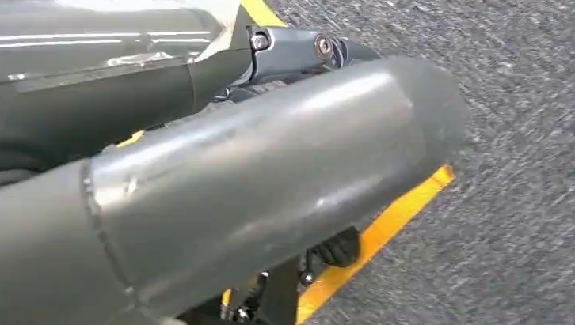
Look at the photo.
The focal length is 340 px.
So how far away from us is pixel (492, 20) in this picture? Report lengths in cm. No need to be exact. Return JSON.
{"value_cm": 44}
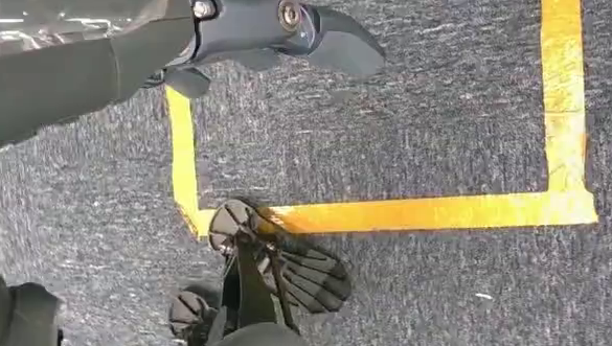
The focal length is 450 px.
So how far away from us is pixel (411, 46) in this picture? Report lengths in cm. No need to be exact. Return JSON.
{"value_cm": 52}
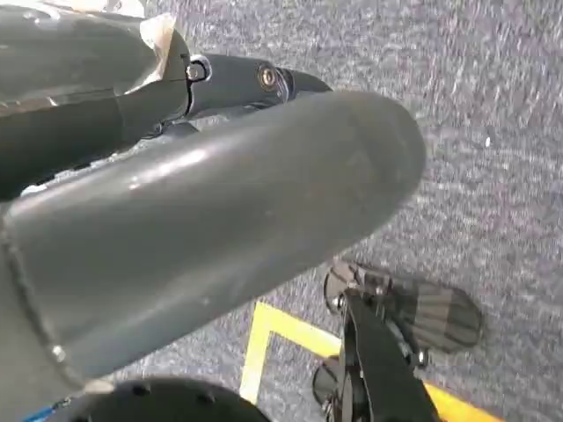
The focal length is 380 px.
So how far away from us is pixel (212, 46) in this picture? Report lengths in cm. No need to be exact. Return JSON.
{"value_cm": 63}
